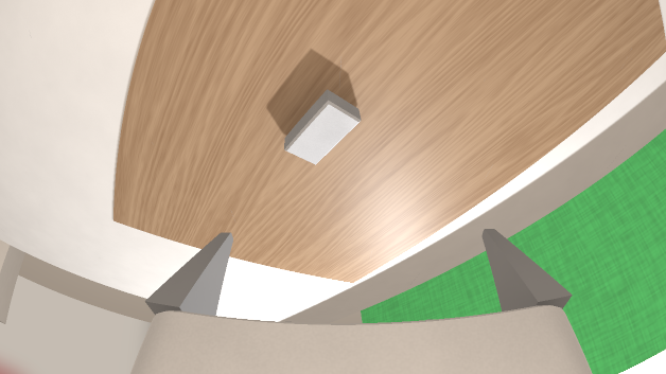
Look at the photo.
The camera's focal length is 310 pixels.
From the lens, pixel x=165, y=100 is about 6.6in away.
The forward offset of the block located at x=321, y=127 from the gripper's fingertips along the gripper's axis is 3.4in.
To center on the block located at x=321, y=127, the arm must translate left.
Pixel x=165, y=100 is positioned to the gripper's left.
